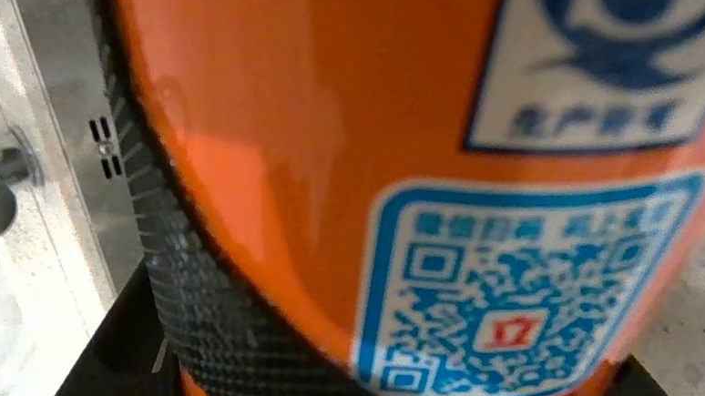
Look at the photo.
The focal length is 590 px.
Operator: Give me the difference in range between the spot at pixel (35, 334) and the spot at pixel (71, 145), the first being farther. (Unit: metres) No need to be exact. Answer in a sentence.
Robot: The spot at pixel (35, 334) sits deeper in the scene than the spot at pixel (71, 145), by 0.12 m.
Operator: what's the real distance the spot at pixel (21, 302) to the spot at pixel (110, 200)
(Unit: metres) No need to be exact. Answer in a sentence.
Robot: The estimated distance from the spot at pixel (110, 200) to the spot at pixel (21, 302) is 0.16 m.
Operator: quick q: the spot at pixel (45, 357) under 0.3 m from the cam? Write 1 for yes and 0 for no.
Robot: 0
Operator: The spot at pixel (9, 327) is how far from the spot at pixel (45, 357) (metres)? No need to be exact. Answer in a sentence.
Robot: The straight-line distance between the spot at pixel (45, 357) and the spot at pixel (9, 327) is 0.05 m.
Operator: please estimate depth for the spot at pixel (9, 327)
(Unit: metres) No need to be exact. Answer in a sentence.
Robot: In this image, the depth of the spot at pixel (9, 327) is roughly 0.52 m.
Operator: How far from the camera would you say the spot at pixel (21, 302) is (metres)? No need to be exact. Answer in a sentence.
Robot: The spot at pixel (21, 302) has a depth from the camera of 0.52 m.
Operator: please estimate depth for the spot at pixel (1, 273)
(Unit: metres) No need to be exact. Answer in a sentence.
Robot: The camera is separated from the spot at pixel (1, 273) by 0.51 m.
